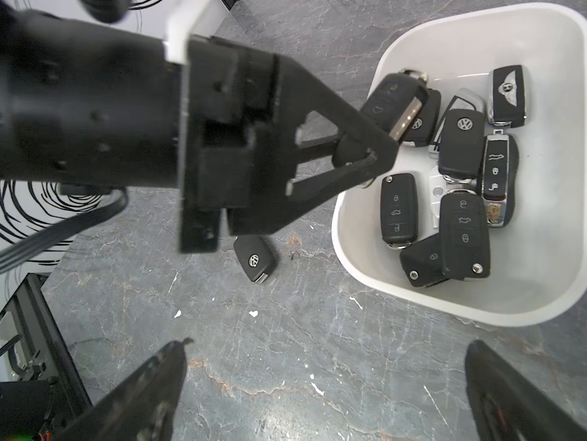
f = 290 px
(1) Which way should a virtual pan shift the view, right or left, so that the chrome-trimmed smart key at pixel x=500, y=160 drifts toward the centre?
(A) left
(B) right
Solution: B
(2) Moving the chrome-trimmed smart key at pixel x=500, y=160 the greatest distance sideways to touch a side border, which border, right or left, would it touch?
(A) right
(B) left
Solution: B
(3) To slide the car key at pixel x=463, y=223 away from the centre of the photo, which side of it should I push, left or right?
(A) right
(B) left
Solution: B
